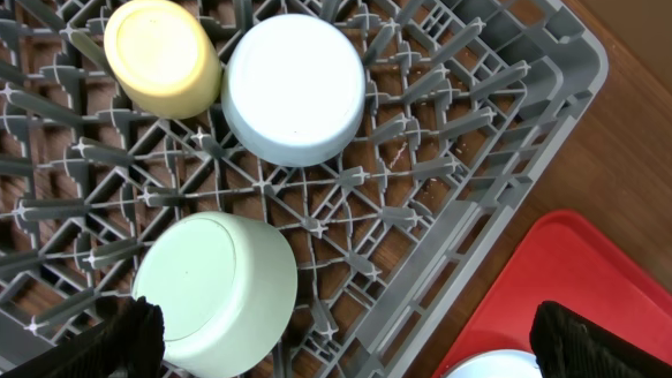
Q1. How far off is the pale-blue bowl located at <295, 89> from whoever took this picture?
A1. 269 mm

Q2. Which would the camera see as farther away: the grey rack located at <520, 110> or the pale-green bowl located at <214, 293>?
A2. the grey rack

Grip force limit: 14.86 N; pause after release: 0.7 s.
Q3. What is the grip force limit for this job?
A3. 14.86 N

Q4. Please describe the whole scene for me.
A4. A grey dish rack with rows of prongs sits on a brown wooden surface, holding a yellow cup, a pale blue bowl and a pale green bowl, all upside down. To the right is a red, flat item with part of a pale, rounded object on it. Two dark gripper fingers show at the lower edges of the view.

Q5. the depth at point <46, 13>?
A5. 286 mm

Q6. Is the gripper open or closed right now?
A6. It's open.

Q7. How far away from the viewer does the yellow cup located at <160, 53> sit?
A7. 224 mm

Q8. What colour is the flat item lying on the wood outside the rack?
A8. Red

